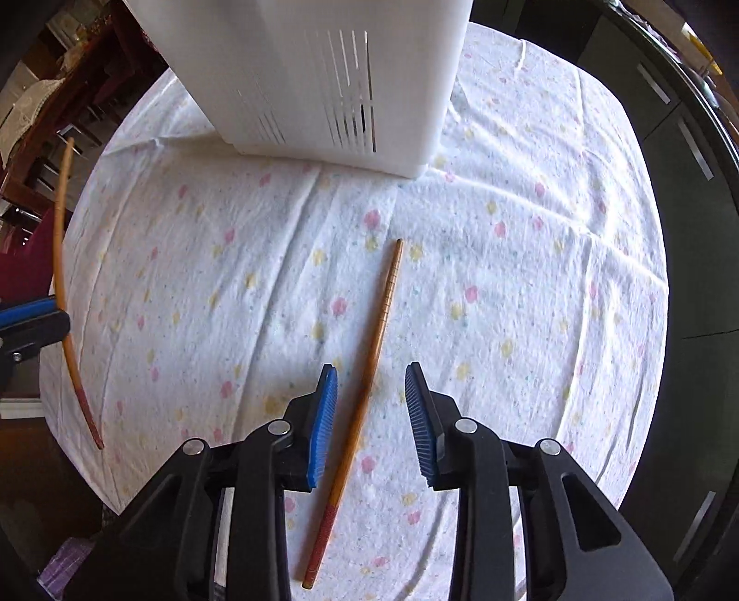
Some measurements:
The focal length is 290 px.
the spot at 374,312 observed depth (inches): 5.6
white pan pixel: White pan not found
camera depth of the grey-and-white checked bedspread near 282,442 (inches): Not found
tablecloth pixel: 420,328
